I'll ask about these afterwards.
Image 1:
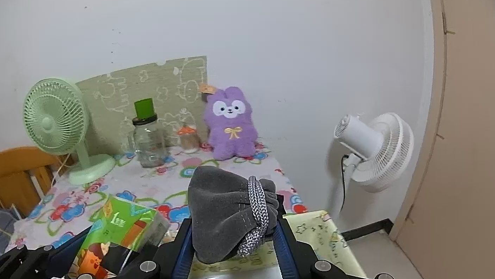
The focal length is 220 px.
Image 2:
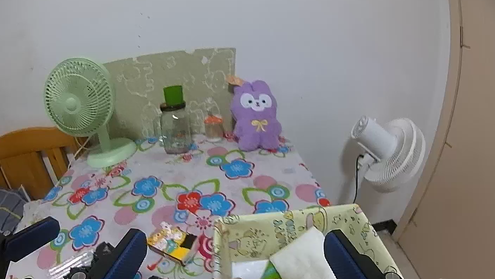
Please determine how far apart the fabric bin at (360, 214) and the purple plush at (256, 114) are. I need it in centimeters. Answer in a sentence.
In the real scene, the fabric bin at (360, 214) and the purple plush at (256, 114) are separated by 41.3 centimetres, point to point.
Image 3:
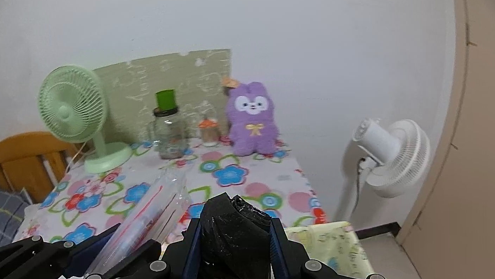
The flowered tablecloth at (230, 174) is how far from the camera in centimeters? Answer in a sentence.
Along the camera's viewing axis, the flowered tablecloth at (230, 174) is 51.9 centimetres out.
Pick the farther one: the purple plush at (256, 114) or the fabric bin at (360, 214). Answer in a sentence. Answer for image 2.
Between the purple plush at (256, 114) and the fabric bin at (360, 214), the one lying at greater depth is the purple plush.
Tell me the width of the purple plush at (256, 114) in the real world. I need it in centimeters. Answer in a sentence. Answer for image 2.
The purple plush at (256, 114) is roughly 12.1 centimetres across.
